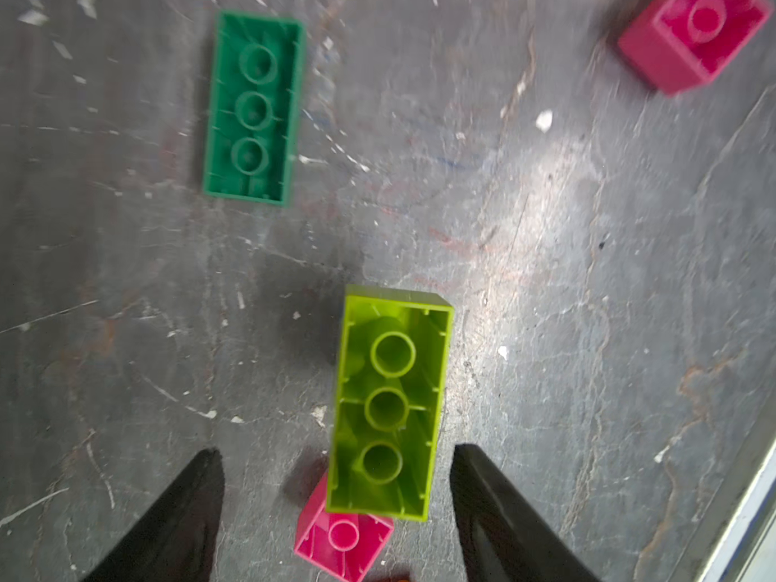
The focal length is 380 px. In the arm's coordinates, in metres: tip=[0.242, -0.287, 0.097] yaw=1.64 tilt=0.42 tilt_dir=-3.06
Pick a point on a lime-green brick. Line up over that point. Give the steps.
Lime-green brick: pixel (388, 406)
Spot straight below the gripper: (337, 432)
Offset right in the picture ≈ 0.016 m
Offset up in the picture ≈ 0.008 m
Picture right, in the arm's axes = (cos(yaw), sin(yaw)) = (cos(1.64), sin(1.64)) = (-0.069, 0.998)
Picture up, in the arm's axes = (-sin(yaw), cos(yaw)) = (-0.998, -0.069)
Move = offset right * picture right + offset up * picture up = 0.016 * (-0.069, 0.998) + 0.008 * (-0.998, -0.069) = (-0.009, 0.015) m
Goal = tip + move = (0.242, -0.287) + (-0.009, 0.015) = (0.233, -0.272) m
Length of the move = sqrt((-0.009)^2 + 0.015^2) = 0.017 m
Lined up already (within 0.02 m)? 0.017 < 0.02, so yes
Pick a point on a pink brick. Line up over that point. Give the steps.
Pink brick: pixel (345, 535)
Spot straight below the gripper: (337, 432)
Offset right in the picture ≈ 0.003 m
Offset up in the picture ≈ -0.062 m
Picture right, in the arm's axes = (cos(yaw), sin(yaw)) = (cos(1.64), sin(1.64)) = (-0.069, 0.998)
Picture up, in the arm's axes = (-sin(yaw), cos(yaw)) = (-0.998, -0.069)
Move = offset right * picture right + offset up * picture up = 0.003 * (-0.069, 0.998) + (-0.062) * (-0.998, -0.069) = (0.062, 0.007) m
Goal = tip + move = (0.242, -0.287) + (0.062, 0.007) = (0.304, -0.280) m
Length of the move = sqrt(0.062^2 + 0.007^2) = 0.062 m
Lined up already (within 0.02 m)? 0.062 >= 0.02, so no
